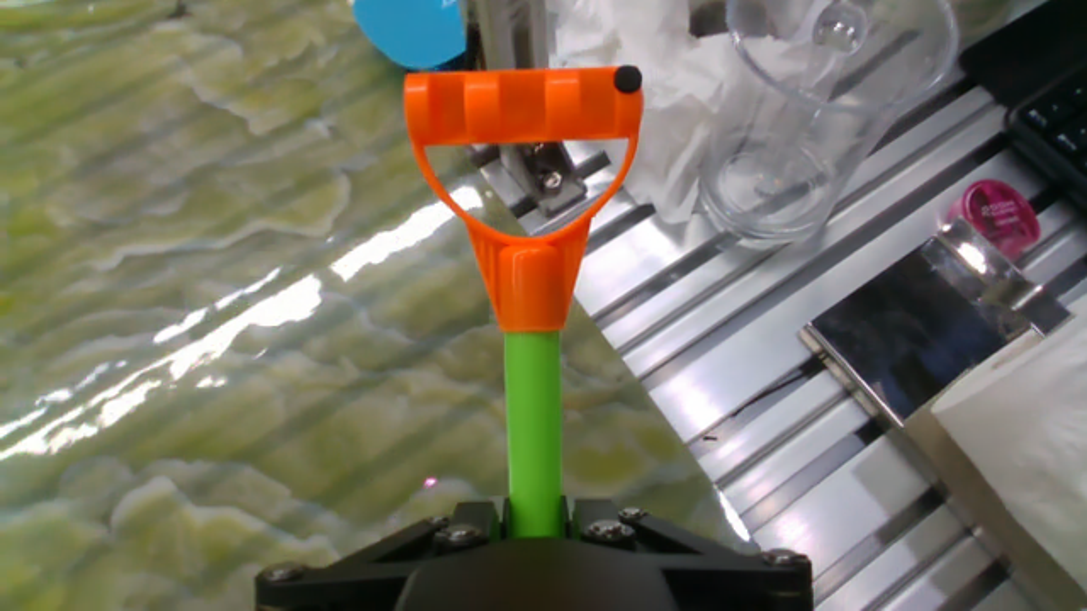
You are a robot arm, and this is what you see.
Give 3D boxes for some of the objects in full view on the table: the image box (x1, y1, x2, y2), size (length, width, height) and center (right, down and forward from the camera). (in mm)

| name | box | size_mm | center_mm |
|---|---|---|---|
| pink round cap | [948, 180, 1041, 260] | [42, 31, 20] | [237, -45, 403] |

